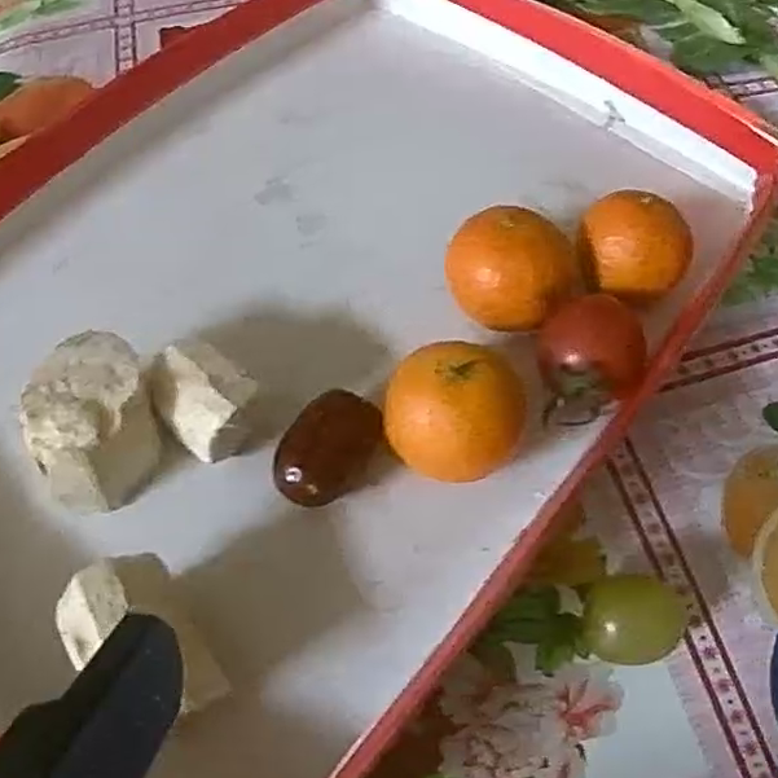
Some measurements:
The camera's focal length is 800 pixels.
Input: Quick one: is the date under 0.9 cm wide? Reply YES or NO.
Output: NO.
Input: what is distance of the tray to the camera
Output: 25.3 cm from the camera.
Input: Let me know the depth of the date.
Output: About 18.8 cm.
Input: Figure out the length of the date.
Output: Maybe 3.0 cm.
Input: Depth to the dark fruit seen at [589, 346], please.
Output: I'd estimate 20.3 cm.
